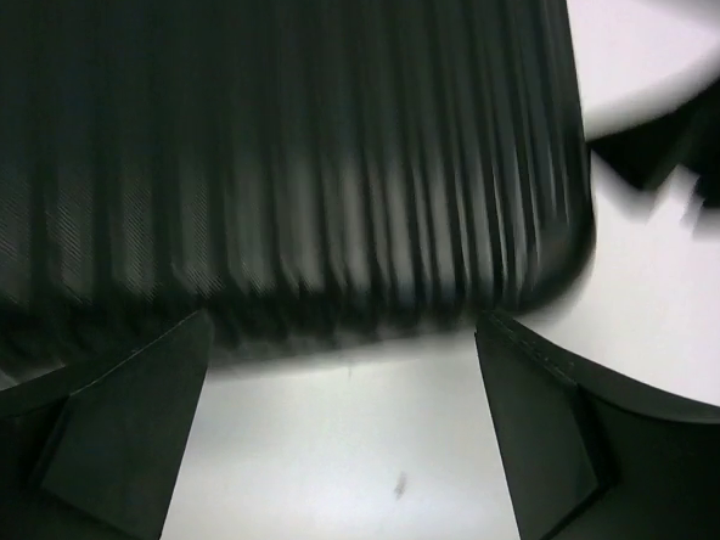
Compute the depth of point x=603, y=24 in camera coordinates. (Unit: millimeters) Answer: Around 573mm.
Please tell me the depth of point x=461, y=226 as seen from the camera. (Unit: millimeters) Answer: Around 282mm.
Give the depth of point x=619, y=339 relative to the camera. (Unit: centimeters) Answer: Around 49.3cm.
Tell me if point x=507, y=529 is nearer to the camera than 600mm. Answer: Yep.
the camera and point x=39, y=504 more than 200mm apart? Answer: Nope.
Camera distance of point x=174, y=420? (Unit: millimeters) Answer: Around 123mm.
